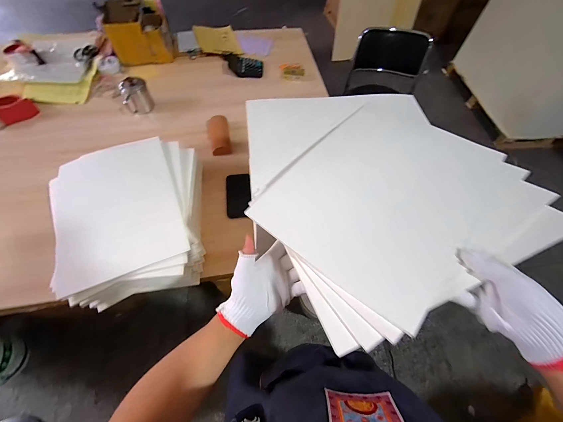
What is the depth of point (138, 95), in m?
0.881
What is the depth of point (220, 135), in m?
0.871
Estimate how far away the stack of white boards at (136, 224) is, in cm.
64.9
